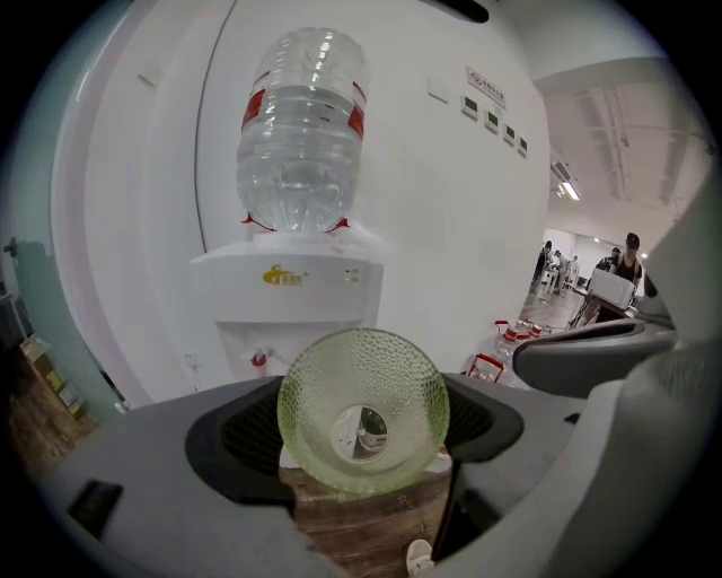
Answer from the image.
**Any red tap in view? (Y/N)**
Y

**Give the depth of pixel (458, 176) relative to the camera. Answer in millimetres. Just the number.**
523

